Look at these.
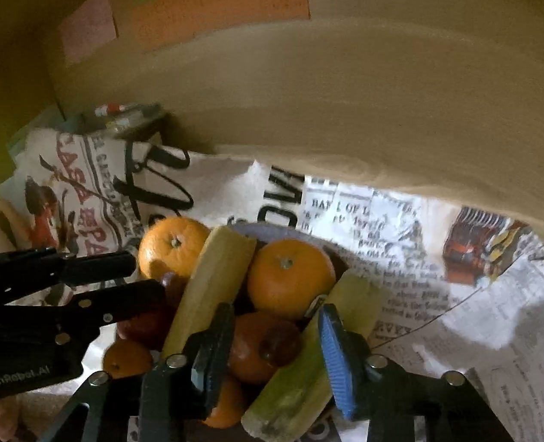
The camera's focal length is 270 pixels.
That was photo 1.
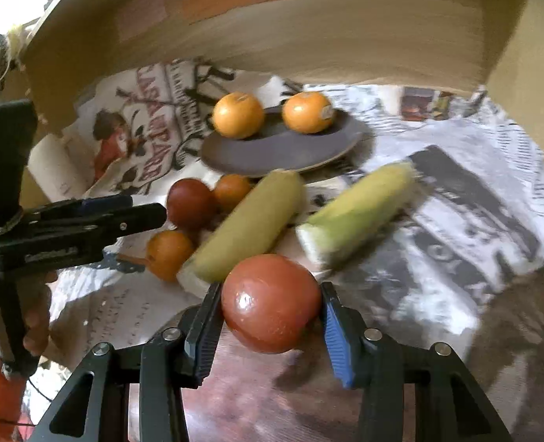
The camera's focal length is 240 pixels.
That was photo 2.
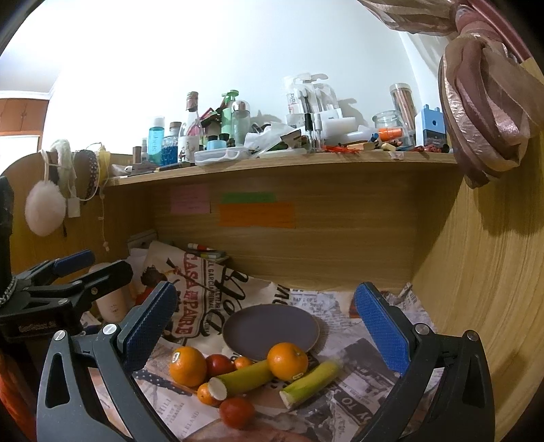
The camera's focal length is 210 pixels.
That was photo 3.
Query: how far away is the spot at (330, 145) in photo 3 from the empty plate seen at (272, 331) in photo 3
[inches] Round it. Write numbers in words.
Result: fifteen inches
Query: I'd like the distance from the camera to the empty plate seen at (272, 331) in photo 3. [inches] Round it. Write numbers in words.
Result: sixteen inches
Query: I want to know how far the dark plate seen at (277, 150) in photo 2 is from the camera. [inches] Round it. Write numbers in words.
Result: eleven inches
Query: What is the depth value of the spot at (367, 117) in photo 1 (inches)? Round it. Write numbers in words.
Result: nine inches
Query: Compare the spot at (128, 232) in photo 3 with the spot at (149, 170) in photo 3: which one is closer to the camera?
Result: the spot at (149, 170) in photo 3
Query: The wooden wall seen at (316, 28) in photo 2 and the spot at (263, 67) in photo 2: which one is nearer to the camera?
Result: the wooden wall seen at (316, 28) in photo 2
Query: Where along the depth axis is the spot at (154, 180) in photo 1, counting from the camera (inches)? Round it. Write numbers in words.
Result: ten inches
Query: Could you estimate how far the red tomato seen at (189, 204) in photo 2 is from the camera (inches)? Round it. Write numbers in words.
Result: seven inches
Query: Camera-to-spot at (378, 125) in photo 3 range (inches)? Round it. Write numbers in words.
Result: thirteen inches
